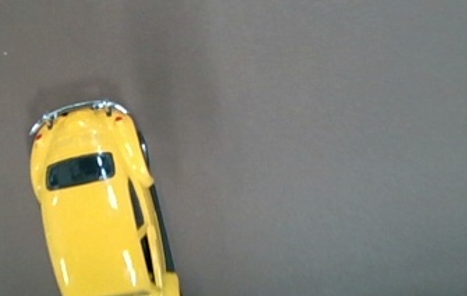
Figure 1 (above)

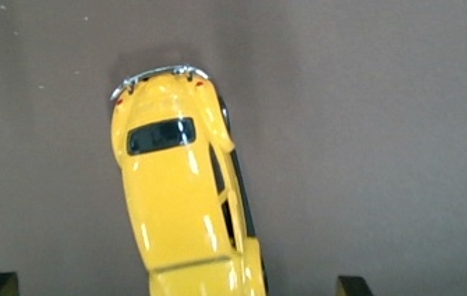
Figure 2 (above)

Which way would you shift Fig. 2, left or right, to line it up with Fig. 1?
left
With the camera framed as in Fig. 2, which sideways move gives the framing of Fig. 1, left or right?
right
